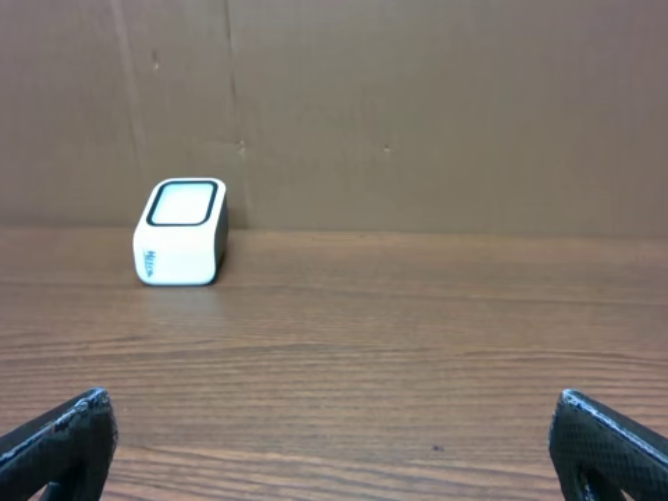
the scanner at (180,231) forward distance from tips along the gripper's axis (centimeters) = 37.9
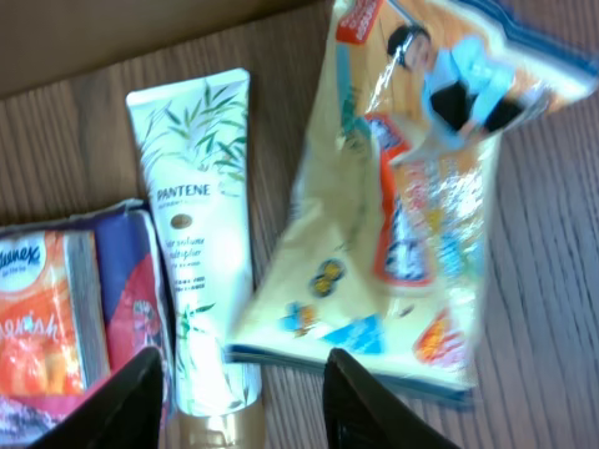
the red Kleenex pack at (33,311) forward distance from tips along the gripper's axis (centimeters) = 8.6
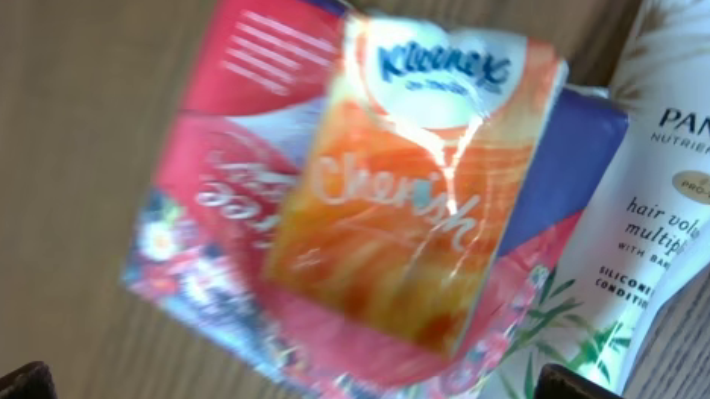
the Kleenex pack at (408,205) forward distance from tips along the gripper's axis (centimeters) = 4.5
